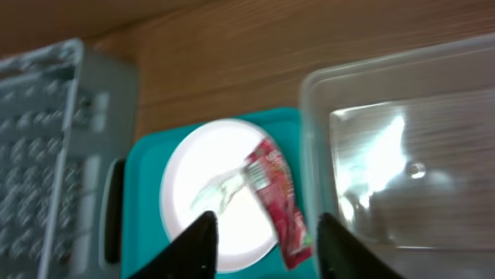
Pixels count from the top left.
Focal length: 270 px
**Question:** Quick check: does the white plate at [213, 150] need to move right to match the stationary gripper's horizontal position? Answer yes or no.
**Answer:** Yes

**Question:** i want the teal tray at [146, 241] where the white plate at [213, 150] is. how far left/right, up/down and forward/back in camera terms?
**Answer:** 102mm right; 135mm up; 21mm back

